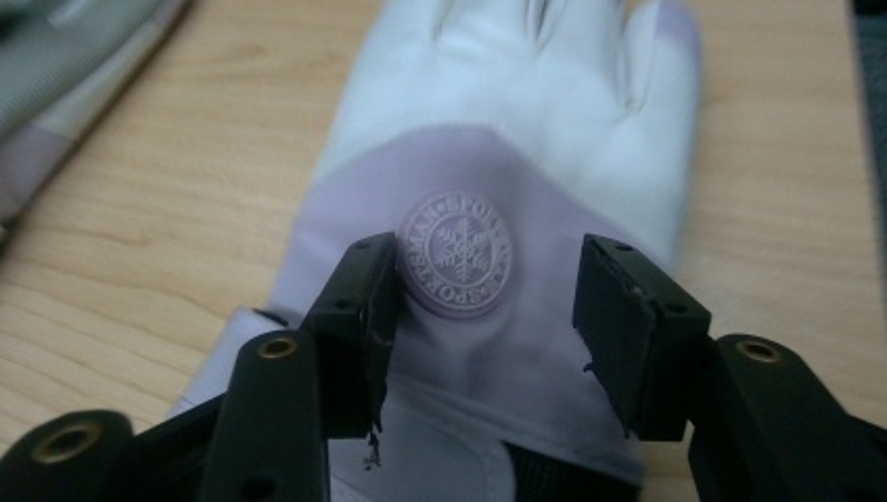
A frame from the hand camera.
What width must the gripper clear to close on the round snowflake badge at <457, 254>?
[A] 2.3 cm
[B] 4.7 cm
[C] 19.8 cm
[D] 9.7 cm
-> [A]
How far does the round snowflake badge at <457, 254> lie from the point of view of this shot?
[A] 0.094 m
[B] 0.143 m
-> [A]
